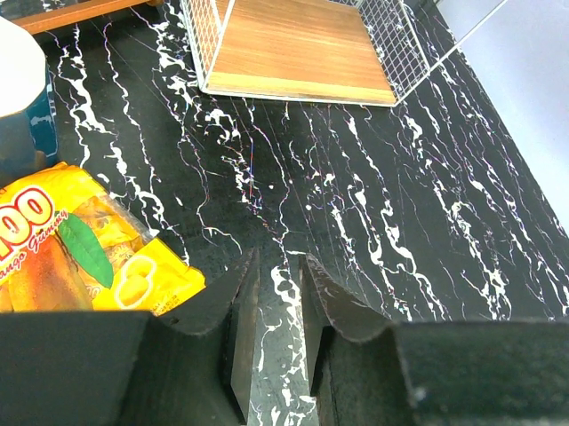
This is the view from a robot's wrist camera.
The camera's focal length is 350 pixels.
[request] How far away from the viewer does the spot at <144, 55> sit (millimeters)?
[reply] 378 millimeters
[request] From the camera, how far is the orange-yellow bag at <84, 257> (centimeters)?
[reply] 22.2 centimeters
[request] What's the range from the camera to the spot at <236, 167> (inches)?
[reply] 14.8 inches
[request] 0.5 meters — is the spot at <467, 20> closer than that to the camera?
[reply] no
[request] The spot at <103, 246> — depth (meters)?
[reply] 0.225 meters
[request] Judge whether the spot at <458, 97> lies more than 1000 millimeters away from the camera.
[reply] no
